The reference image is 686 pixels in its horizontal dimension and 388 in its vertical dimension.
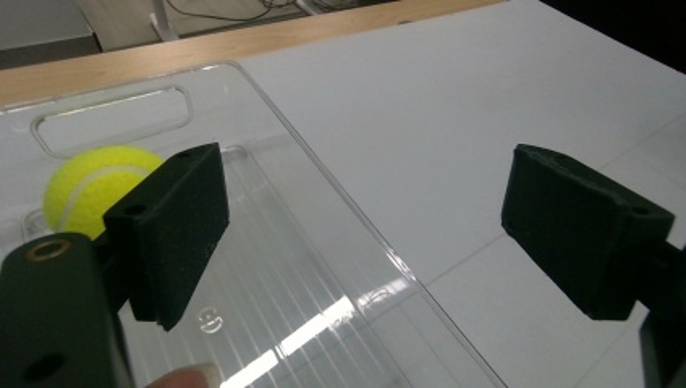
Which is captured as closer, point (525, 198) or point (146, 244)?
point (146, 244)

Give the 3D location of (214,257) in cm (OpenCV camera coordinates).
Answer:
(-8.0, 4.1, 21.9)

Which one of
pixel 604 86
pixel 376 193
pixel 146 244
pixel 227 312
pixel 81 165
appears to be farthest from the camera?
pixel 604 86

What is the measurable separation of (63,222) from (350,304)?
153 millimetres

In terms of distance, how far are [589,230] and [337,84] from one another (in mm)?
315

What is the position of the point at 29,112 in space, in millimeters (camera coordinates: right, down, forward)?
(-167, -44, 186)

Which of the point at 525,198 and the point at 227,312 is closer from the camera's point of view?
the point at 525,198

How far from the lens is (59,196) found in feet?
0.545

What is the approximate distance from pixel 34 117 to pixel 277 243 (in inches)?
5.94

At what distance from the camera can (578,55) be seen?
0.479 metres

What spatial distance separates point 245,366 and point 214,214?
11.9 centimetres

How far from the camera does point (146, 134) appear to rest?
10.35 inches

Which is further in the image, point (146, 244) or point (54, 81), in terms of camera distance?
point (54, 81)

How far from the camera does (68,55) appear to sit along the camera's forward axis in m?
1.382

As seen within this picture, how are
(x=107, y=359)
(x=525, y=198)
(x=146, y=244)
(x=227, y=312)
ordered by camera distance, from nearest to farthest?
(x=107, y=359) < (x=146, y=244) < (x=525, y=198) < (x=227, y=312)

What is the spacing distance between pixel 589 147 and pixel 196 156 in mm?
382

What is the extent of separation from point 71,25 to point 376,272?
5.671ft

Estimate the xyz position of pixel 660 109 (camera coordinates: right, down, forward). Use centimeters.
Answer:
(37.9, -10.0, 41.2)

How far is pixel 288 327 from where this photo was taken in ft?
0.636

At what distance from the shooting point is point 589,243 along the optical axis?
2.86 inches

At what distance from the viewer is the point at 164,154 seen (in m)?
0.262

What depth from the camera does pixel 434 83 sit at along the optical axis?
38.3 centimetres

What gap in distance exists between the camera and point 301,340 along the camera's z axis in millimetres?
190
